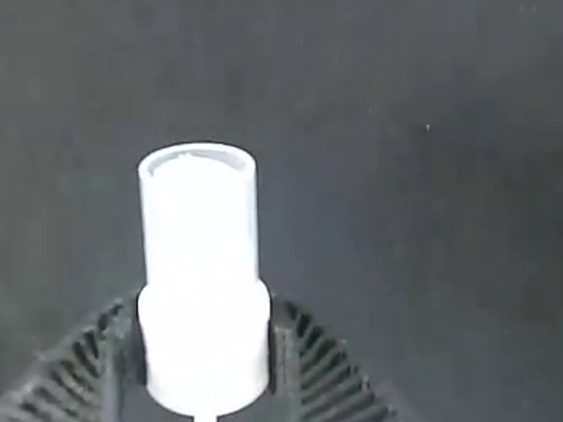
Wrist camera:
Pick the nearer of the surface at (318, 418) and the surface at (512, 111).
the surface at (318, 418)
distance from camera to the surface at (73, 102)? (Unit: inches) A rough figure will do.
approximately 10in
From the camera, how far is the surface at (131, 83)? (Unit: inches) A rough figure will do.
approximately 10in
